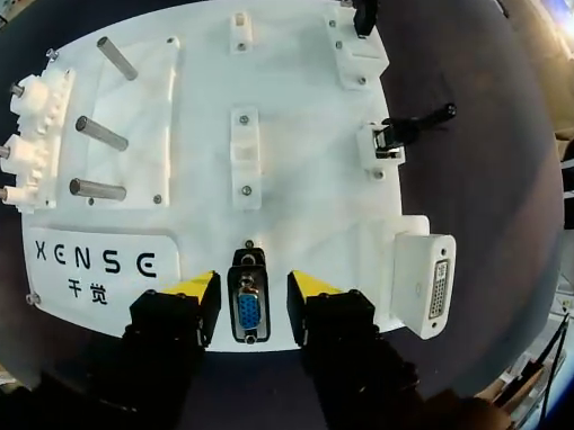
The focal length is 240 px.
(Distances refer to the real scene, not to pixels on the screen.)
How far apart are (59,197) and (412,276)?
22.1 centimetres

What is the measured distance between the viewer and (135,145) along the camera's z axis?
0.386ft

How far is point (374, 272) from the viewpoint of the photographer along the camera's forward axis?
0.374ft

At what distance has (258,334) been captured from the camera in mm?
89

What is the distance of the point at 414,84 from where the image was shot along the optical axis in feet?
0.477

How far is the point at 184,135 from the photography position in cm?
12.5

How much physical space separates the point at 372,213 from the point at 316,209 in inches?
1.36

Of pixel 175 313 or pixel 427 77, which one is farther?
pixel 427 77

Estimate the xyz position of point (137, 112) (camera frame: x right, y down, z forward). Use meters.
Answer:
(-0.093, -0.063, 0.117)

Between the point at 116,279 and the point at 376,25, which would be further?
the point at 376,25

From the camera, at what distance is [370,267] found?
4.70 inches

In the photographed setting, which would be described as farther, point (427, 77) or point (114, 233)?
point (427, 77)

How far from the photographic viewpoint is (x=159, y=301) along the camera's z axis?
0.250 feet

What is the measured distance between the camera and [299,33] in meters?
0.131

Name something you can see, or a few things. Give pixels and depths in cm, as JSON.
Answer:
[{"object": "blue multi-pin plug", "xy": [248, 314], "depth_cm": 8.6}, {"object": "white socket block", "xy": [425, 280], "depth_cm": 8.1}, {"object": "side connector", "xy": [400, 132], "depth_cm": 9.5}, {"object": "corner connector", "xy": [367, 15], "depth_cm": 9.5}, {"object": "white fixture board", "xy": [310, 185], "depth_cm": 13.2}]

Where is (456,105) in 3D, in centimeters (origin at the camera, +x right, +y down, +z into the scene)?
(14.9, -8.7, 15.0)

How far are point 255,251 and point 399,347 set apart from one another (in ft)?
0.447

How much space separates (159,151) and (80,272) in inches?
4.17
